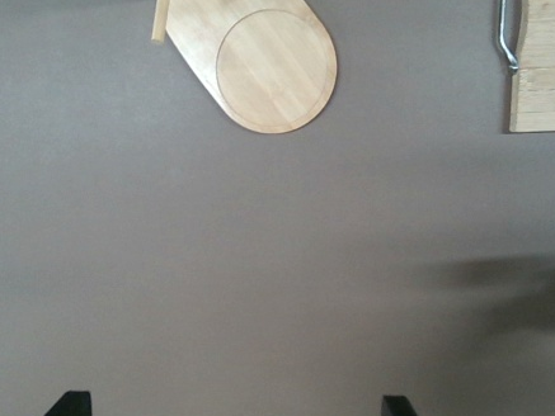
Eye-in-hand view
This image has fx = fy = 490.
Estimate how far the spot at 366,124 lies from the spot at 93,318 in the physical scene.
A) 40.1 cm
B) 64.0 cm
A
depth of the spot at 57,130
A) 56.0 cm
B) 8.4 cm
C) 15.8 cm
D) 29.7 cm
A
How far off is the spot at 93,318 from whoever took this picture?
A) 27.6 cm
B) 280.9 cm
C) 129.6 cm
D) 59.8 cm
D
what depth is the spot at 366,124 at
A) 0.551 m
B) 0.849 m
A
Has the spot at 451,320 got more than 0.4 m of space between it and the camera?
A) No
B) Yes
B
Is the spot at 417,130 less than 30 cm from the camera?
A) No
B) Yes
A
